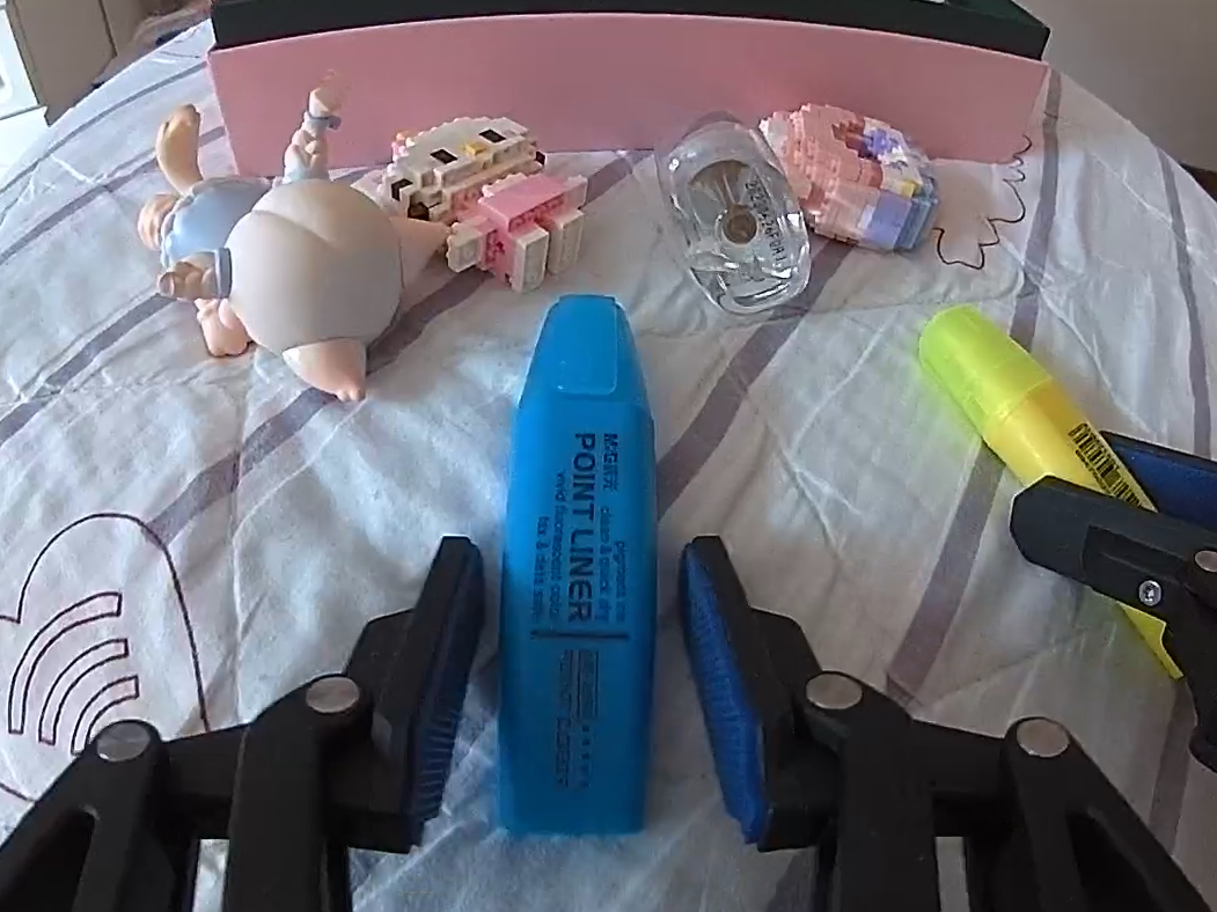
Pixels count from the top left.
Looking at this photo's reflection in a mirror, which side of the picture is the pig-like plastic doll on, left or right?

right

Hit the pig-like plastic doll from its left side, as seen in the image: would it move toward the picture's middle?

yes

